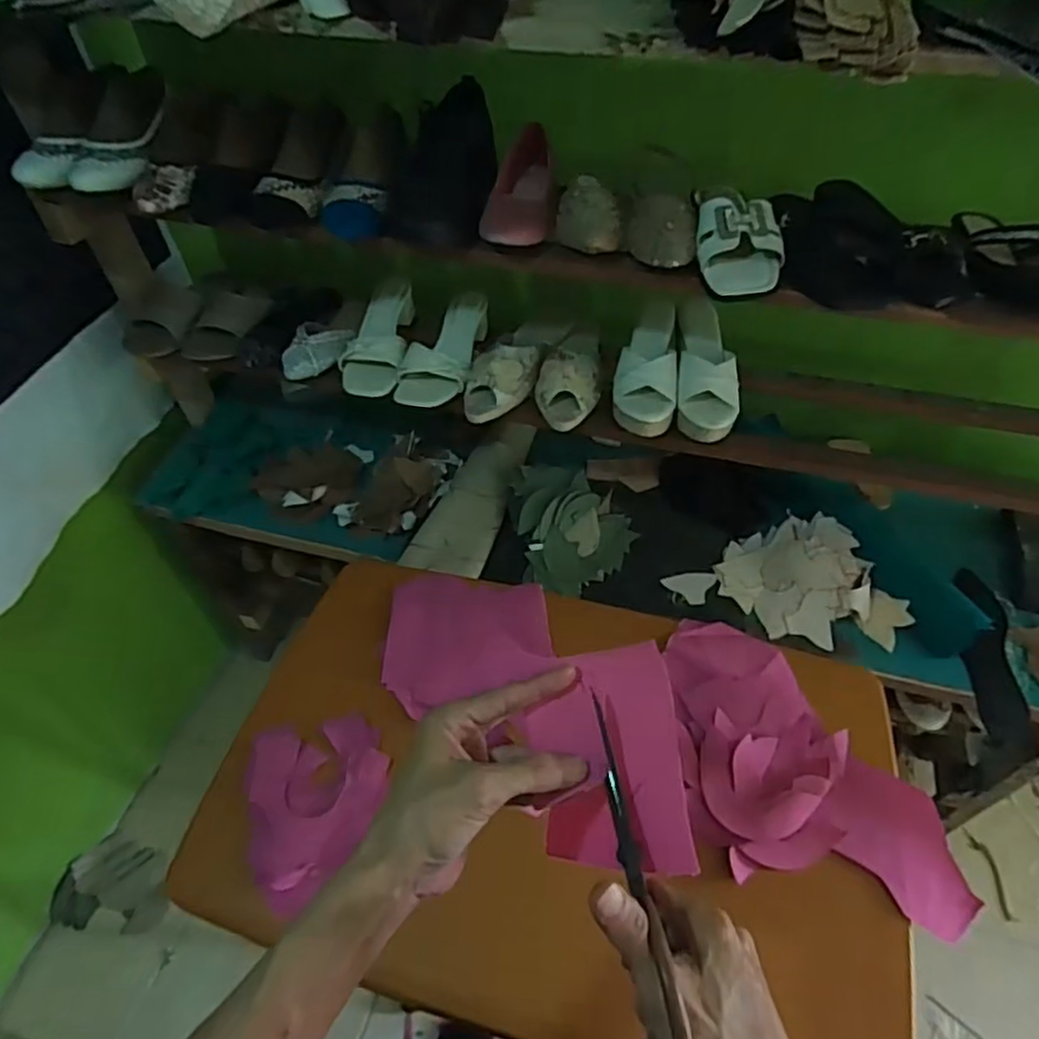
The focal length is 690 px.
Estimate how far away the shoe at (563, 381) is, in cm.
98.8
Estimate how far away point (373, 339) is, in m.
1.013
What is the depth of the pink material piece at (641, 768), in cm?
42.0
